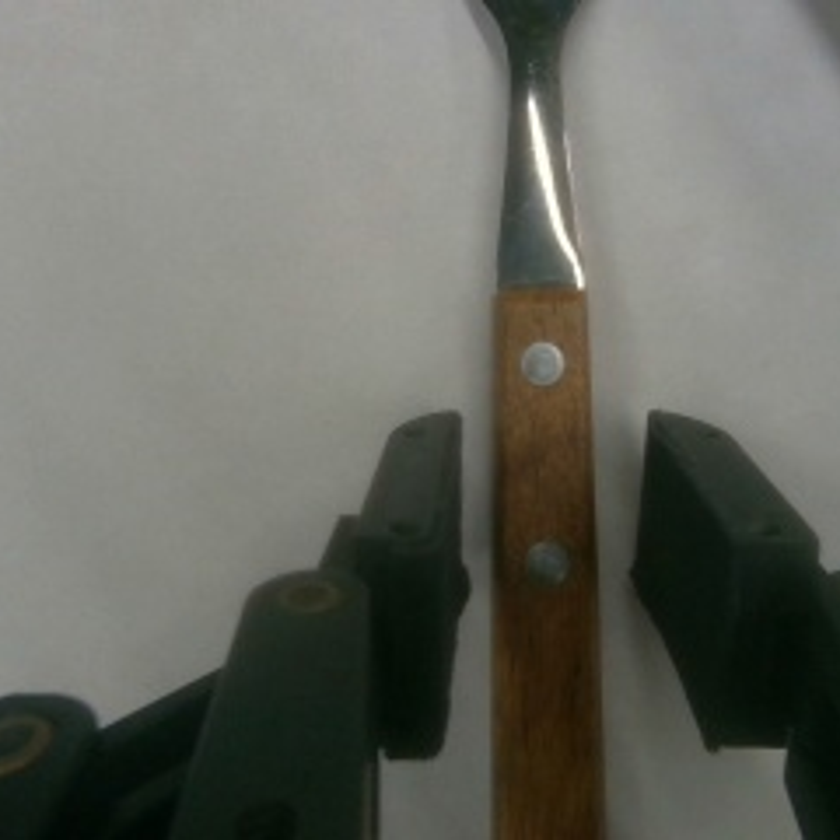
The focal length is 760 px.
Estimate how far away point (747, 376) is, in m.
0.114
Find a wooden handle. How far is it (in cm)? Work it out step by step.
Position in the image: (544, 607)
Opposite edges: (495, 565), (596, 565)
Size in pixels = 596 - 495 = 101 px
Real size ≈ 1.2 cm
Depth = focal length × real size / size in pixels = 760 × 1.2 / 101 = 9.0 cm
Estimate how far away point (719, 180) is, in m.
0.116
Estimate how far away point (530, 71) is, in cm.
11.8
